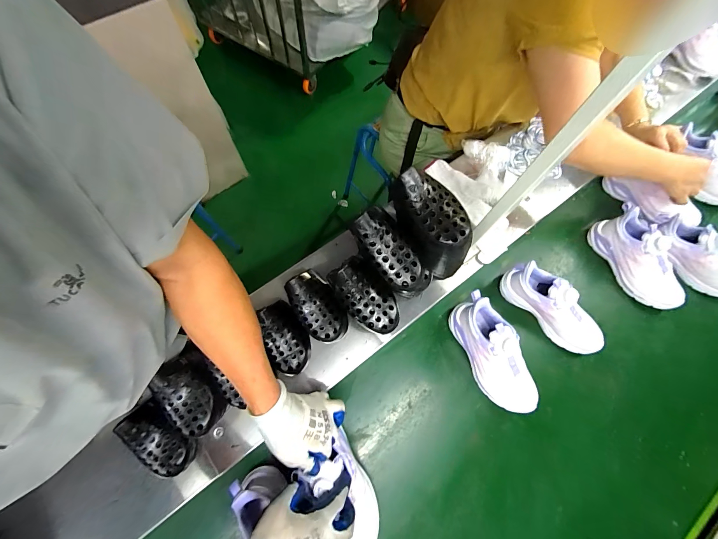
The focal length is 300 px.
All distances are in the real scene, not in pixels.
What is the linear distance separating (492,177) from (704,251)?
0.44m

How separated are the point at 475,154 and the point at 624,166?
0.28m

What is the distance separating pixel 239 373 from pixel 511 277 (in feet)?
1.73

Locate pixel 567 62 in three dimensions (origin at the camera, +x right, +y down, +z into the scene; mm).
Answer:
(343, -340, 498)

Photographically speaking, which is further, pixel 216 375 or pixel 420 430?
pixel 420 430

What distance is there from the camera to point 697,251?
0.62 m

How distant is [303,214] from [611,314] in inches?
68.96

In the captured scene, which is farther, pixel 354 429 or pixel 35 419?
pixel 354 429

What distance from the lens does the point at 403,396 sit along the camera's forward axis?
57.8 cm

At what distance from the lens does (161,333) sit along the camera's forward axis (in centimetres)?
36.4

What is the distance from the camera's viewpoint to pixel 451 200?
47.8 cm

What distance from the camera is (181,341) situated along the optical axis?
0.53 meters

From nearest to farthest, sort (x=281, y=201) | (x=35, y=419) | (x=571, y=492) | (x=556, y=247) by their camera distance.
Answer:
(x=35, y=419)
(x=571, y=492)
(x=556, y=247)
(x=281, y=201)

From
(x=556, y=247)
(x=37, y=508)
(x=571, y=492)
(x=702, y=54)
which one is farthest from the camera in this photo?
(x=702, y=54)

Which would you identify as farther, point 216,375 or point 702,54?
point 702,54

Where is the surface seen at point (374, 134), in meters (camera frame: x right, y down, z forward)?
(0.060, -0.510, 1.145)

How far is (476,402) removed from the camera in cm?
57.0

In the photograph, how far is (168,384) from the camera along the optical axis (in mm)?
459

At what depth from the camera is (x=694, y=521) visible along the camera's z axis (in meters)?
0.53

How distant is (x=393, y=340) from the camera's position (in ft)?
2.02

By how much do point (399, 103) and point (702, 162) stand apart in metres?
0.66

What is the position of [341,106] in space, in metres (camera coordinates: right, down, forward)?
(-0.124, -1.159, 2.155)

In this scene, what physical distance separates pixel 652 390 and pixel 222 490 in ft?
2.72
